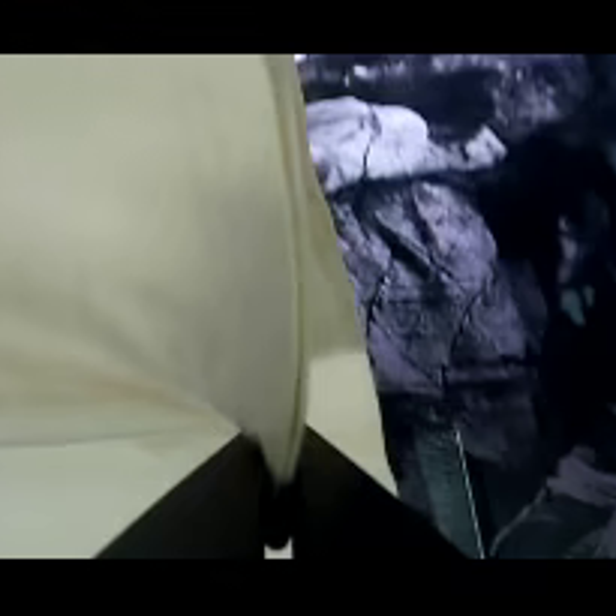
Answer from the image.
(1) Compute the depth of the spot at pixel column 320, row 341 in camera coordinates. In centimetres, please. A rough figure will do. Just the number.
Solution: 23
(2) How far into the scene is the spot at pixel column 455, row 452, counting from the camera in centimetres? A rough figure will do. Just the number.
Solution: 25
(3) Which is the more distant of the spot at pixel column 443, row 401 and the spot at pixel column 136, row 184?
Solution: spot at pixel column 443, row 401
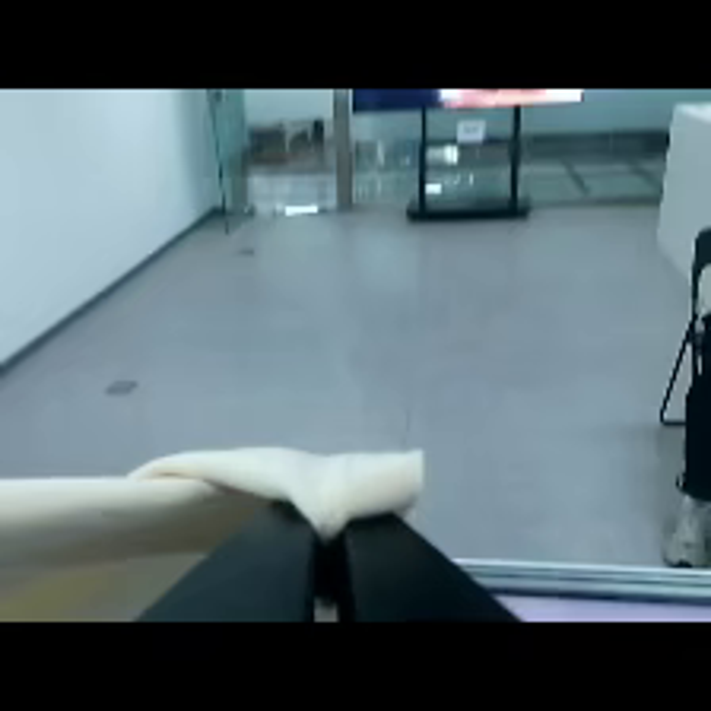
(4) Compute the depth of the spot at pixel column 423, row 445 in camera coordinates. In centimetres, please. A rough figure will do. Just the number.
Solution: 186
